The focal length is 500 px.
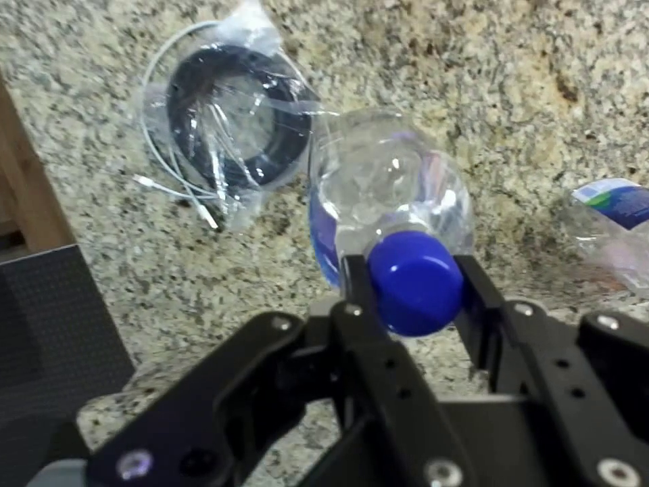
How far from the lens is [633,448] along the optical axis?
75mm

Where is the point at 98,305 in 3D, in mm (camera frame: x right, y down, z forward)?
(-660, 181, 1446)

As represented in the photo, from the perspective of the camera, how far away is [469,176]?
47.1cm

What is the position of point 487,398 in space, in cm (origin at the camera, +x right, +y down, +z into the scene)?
(3.3, 3.1, 9.9)

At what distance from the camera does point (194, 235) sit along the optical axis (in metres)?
0.505

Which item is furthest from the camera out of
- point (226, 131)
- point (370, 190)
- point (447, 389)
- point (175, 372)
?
point (175, 372)

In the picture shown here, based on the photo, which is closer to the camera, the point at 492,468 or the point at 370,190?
the point at 492,468

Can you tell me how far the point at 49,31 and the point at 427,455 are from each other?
0.513 meters

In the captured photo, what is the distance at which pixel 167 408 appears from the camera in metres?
0.091

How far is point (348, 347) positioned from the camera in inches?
4.20

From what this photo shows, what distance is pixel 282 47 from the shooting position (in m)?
0.431

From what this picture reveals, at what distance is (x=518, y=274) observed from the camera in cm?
49.9

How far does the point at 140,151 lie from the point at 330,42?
0.209 meters

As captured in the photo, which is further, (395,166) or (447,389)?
(447,389)

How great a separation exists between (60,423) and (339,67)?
1606 mm

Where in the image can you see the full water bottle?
[392,182]

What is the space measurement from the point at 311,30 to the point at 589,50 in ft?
0.791

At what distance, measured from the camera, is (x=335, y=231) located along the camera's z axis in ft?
0.609
